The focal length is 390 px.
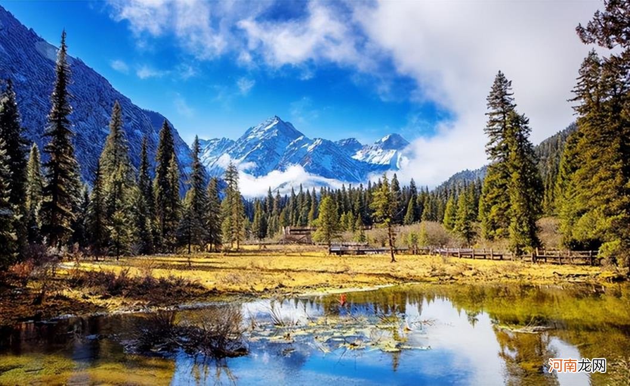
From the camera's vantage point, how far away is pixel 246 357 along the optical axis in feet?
41.6

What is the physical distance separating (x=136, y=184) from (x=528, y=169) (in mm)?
54321

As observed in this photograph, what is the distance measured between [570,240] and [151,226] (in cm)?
5220

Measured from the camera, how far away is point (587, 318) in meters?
17.7

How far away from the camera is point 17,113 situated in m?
37.0

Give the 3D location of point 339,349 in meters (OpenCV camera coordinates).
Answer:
(0.84, 5.49, 13.63)

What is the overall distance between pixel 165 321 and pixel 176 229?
49.0 metres

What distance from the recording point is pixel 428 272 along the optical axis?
36812 millimetres

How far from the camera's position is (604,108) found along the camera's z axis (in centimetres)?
3172

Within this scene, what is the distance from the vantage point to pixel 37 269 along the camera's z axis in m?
22.0

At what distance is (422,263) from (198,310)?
30954 millimetres

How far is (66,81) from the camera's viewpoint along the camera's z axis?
106ft

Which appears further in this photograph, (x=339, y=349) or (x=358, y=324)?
(x=358, y=324)

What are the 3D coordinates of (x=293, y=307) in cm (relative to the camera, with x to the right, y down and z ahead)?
(-115, 618, 2112)

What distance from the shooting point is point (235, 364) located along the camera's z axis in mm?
12055

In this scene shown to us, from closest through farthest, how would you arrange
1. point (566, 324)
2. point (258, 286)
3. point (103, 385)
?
point (103, 385) → point (566, 324) → point (258, 286)

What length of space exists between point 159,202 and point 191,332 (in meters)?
50.5

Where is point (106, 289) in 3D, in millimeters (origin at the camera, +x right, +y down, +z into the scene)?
(-11408, 5271, 21359)

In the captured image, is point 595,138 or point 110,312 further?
point 595,138

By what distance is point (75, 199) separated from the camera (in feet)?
147

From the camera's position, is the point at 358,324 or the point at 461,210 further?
the point at 461,210

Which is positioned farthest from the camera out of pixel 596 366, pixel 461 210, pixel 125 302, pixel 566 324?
pixel 461 210

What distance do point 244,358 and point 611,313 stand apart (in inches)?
700
